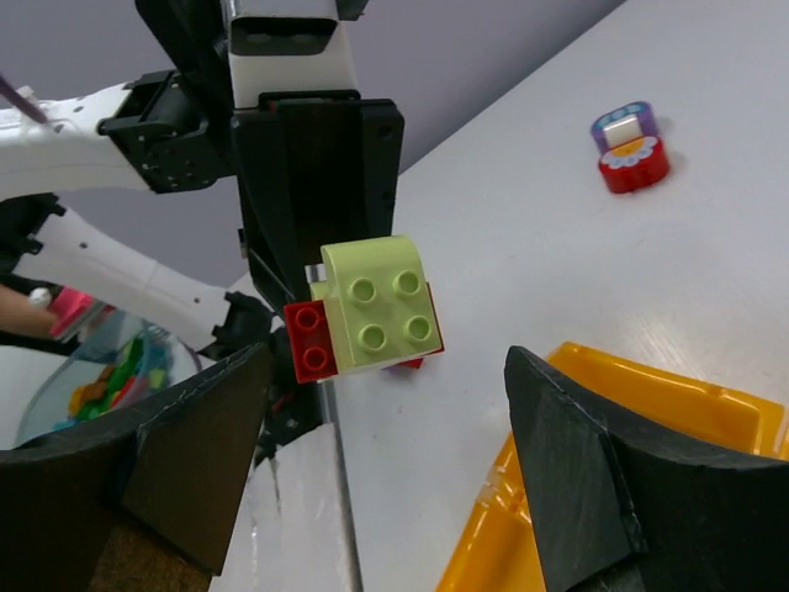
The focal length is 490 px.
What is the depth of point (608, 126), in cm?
50.2
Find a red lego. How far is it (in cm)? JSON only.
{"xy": [305, 317], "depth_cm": 19.1}
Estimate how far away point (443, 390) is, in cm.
51.2
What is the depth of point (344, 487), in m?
0.525
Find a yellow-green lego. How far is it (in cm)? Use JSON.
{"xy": [376, 292], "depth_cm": 15.9}
